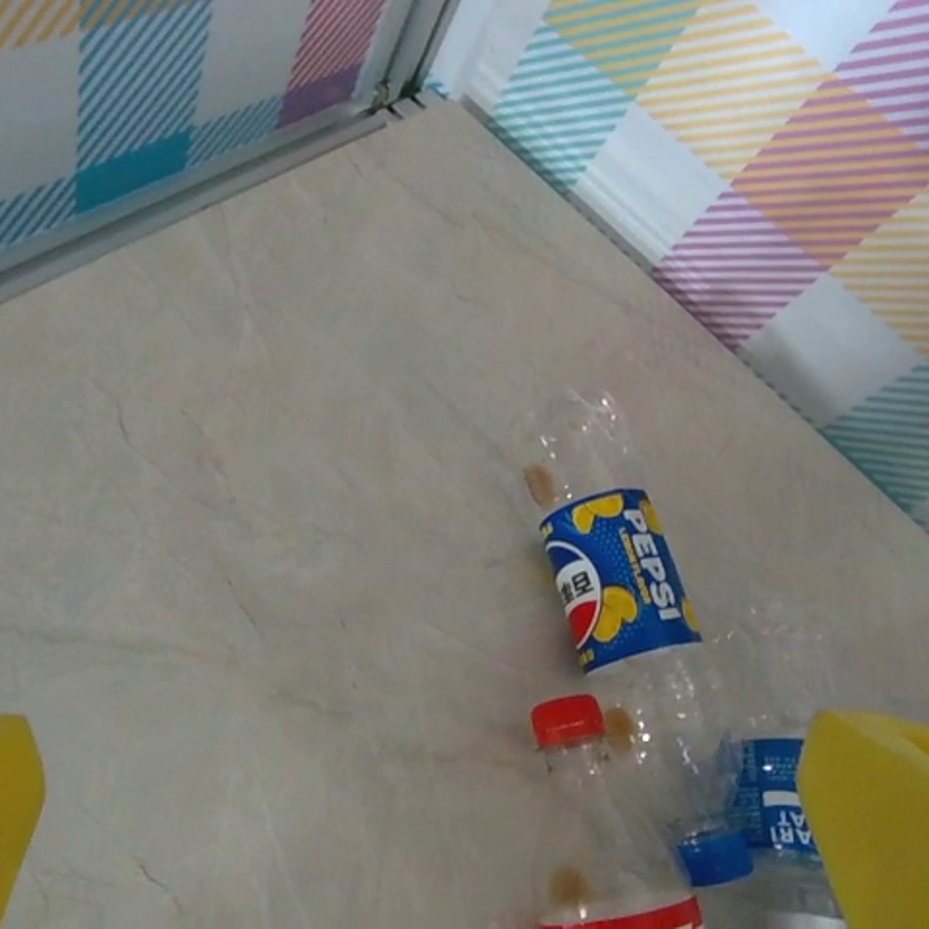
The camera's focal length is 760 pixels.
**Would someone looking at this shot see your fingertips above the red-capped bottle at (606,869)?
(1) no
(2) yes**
2

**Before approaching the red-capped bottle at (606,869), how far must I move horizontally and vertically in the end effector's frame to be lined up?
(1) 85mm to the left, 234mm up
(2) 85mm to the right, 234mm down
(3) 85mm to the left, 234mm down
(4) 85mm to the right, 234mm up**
2

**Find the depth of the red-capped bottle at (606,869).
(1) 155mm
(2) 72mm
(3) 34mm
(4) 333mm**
4

